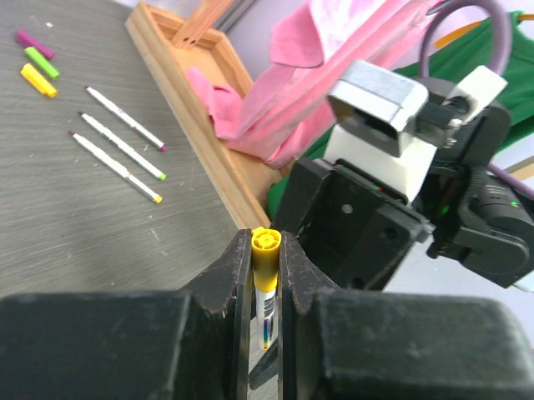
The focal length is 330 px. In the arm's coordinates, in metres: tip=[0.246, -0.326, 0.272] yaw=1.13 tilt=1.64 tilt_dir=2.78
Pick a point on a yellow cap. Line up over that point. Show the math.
Yellow cap: at (32, 75)
Spot straight below the gripper: (50, 369)
Gap right in the picture ≈ -0.161 m
Gap up in the picture ≈ 0.280 m
Picture right, in the arm's axes = (cos(yaw), sin(yaw)) = (cos(1.13), sin(1.13)) = (0.427, 0.904)
Picture up, in the arm's axes = (-sin(yaw), cos(yaw)) = (-0.904, 0.427)
Move = gap right * picture right + gap up * picture up = -0.161 * (0.427, 0.904) + 0.280 * (-0.904, 0.427) = (-0.322, -0.026) m
New position = tip + move = (0.246, -0.326) + (-0.322, -0.026) = (-0.076, -0.352) m
Distance to move = sqrt((-0.322)^2 + (-0.026)^2) = 0.323 m
Lined up to begin with (within 0.02 m)? 0.323 >= 0.02, so no
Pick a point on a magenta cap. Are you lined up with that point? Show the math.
Magenta cap: at (27, 41)
Spot straight below the gripper: (50, 369)
Gap right in the picture ≈ -0.191 m
Gap up in the picture ≈ 0.327 m
Picture right, in the arm's axes = (cos(yaw), sin(yaw)) = (cos(1.13), sin(1.13)) = (0.427, 0.904)
Picture up, in the arm's axes = (-sin(yaw), cos(yaw)) = (-0.904, 0.427)
Move = gap right * picture right + gap up * picture up = -0.191 * (0.427, 0.904) + 0.327 * (-0.904, 0.427) = (-0.377, -0.033) m
New position = tip + move = (0.246, -0.326) + (-0.377, -0.033) = (-0.131, -0.359) m
Distance to move = sqrt((-0.377)^2 + (-0.033)^2) = 0.378 m
Lined up (within 0.02 m)? 0.378 >= 0.02, so no
